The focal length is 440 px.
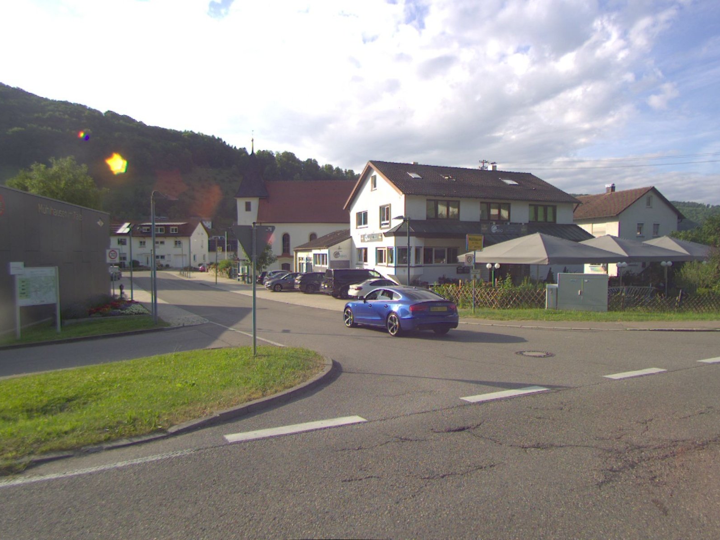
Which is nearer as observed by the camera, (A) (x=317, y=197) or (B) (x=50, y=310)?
(B) (x=50, y=310)

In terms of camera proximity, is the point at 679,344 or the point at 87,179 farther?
the point at 87,179

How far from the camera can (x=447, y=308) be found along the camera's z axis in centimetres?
1192

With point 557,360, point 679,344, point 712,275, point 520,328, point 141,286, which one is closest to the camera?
point 557,360

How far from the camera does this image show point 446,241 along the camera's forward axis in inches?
1315

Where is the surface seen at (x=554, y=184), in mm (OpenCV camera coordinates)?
(16925, -7163, 39666)

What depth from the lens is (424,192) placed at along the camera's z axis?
32.3m

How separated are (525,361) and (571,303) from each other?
40.8 feet

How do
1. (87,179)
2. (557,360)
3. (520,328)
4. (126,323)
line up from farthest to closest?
(87,179) → (126,323) → (520,328) → (557,360)

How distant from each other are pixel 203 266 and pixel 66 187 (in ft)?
91.4

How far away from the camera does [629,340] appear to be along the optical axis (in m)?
10.8

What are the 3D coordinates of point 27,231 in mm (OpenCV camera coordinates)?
(-14927, -1642, 19221)

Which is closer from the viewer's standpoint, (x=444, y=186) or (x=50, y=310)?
(x=50, y=310)

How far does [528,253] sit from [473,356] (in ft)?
46.5

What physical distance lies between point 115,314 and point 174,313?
251cm

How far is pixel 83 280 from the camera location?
25.5 meters

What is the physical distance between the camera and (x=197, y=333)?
44.3 ft

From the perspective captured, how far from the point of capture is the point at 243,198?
216 feet

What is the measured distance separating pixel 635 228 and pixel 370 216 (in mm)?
27667

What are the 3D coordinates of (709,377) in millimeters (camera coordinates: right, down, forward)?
(5277, 1562, 6948)

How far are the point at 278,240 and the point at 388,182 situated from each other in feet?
109

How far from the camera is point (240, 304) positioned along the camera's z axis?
2414 cm

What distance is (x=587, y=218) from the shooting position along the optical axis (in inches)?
1823
